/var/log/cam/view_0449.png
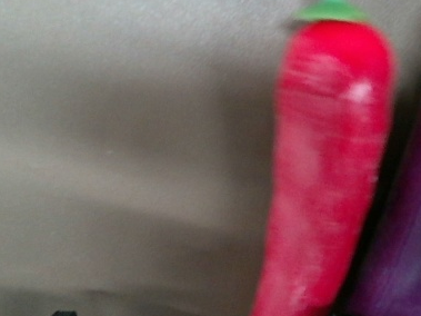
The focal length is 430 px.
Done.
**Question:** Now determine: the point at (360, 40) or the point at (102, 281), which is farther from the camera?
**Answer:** point at (102, 281)

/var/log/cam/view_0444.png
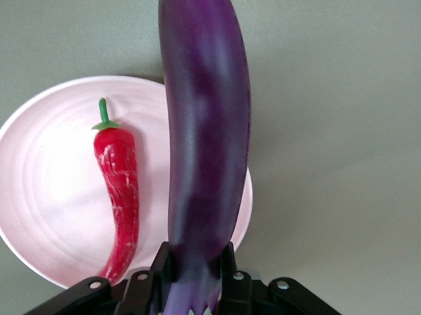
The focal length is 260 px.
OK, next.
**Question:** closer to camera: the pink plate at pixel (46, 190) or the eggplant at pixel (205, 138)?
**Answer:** eggplant

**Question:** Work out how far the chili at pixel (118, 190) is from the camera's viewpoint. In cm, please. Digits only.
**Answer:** 19.5

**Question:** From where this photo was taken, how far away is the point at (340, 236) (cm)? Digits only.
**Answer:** 25.9

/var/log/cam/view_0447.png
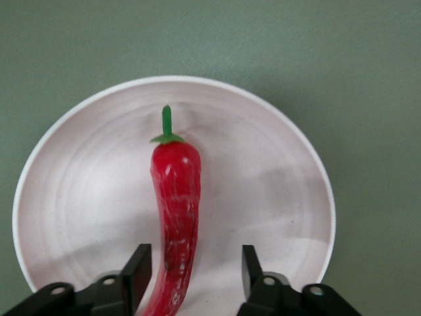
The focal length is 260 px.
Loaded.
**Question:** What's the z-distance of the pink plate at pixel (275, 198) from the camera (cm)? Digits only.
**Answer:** 16.9

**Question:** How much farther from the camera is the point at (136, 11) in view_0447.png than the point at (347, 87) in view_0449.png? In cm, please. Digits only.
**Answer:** 3.8

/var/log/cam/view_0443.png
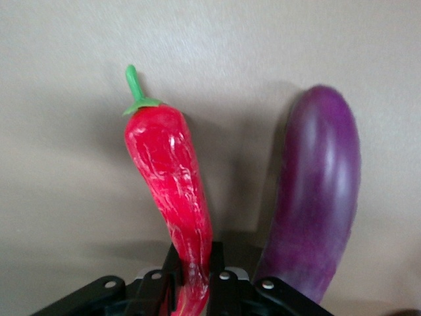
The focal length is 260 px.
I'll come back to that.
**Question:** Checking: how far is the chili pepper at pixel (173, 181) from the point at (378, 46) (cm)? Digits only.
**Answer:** 12.6

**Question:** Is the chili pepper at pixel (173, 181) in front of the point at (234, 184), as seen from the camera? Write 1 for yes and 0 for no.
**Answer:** 1

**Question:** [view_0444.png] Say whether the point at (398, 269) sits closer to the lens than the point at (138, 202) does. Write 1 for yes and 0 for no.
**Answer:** 0

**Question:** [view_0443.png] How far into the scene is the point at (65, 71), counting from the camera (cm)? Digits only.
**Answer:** 12.2

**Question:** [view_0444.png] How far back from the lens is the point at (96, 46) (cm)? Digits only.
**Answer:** 17.9

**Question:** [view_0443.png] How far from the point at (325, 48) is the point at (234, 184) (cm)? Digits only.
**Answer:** 8.6

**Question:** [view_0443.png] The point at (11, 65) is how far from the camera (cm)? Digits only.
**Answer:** 12.0

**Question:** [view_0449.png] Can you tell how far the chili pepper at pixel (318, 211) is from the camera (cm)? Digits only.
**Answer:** 12.4

